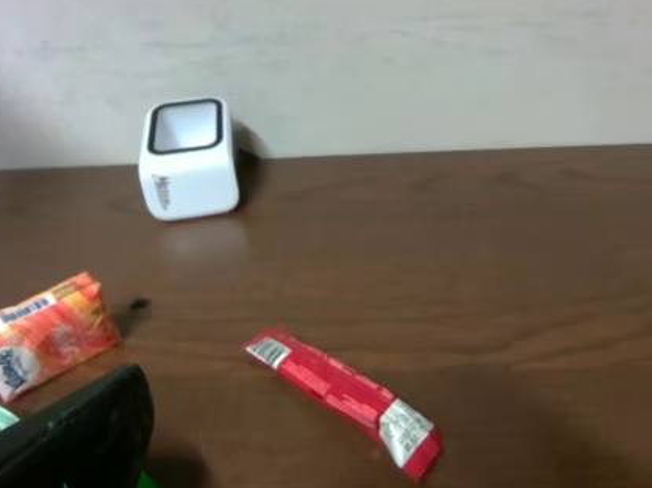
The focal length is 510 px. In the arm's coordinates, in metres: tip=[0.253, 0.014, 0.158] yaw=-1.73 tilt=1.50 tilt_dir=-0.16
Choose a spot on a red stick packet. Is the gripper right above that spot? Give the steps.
Red stick packet: pixel (316, 373)
Going straight down, the gripper lands: below the picture
Offset right in the picture ≈ -0.057 m
Offset up in the picture ≈ 0.151 m
Picture right, in the arm's axes = (cos(yaw), sin(yaw)) = (cos(-1.73), sin(-1.73)) = (-0.159, -0.987)
Picture up, in the arm's axes = (-sin(yaw), cos(yaw)) = (0.987, -0.159)
Move = offset right × picture right + offset up × picture up = -0.057 × (-0.159, -0.987) + 0.151 × (0.987, -0.159) = (0.158, 0.032) m
Goal = tip + move = (0.253, 0.014) + (0.158, 0.032) = (0.411, 0.046) m
Length of the move = √(0.158² + 0.032²) = 0.161 m
Lined up (within 0.02 m)? 0.161 ≥ 0.02, so no
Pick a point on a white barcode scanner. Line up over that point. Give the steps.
White barcode scanner: pixel (188, 180)
Going straight down, the gripper lands: below the picture
Offset right in the picture ≈ -0.205 m
Offset up in the picture ≈ 0.368 m
Picture right, in the arm's axes = (cos(yaw), sin(yaw)) = (cos(-1.73), sin(-1.73)) = (-0.159, -0.987)
Picture up, in the arm's axes = (-sin(yaw), cos(yaw)) = (0.987, -0.159)
Move = offset right × picture right + offset up × picture up = -0.205 × (-0.159, -0.987) + 0.368 × (0.987, -0.159) = (0.396, 0.144) m
Goal = tip + move = (0.253, 0.014) + (0.396, 0.144) = (0.649, 0.158) m
Length of the move = √(0.396² + 0.144²) = 0.421 m
Lined up to begin with (within 0.02 m)? 0.421 ≥ 0.02, so no
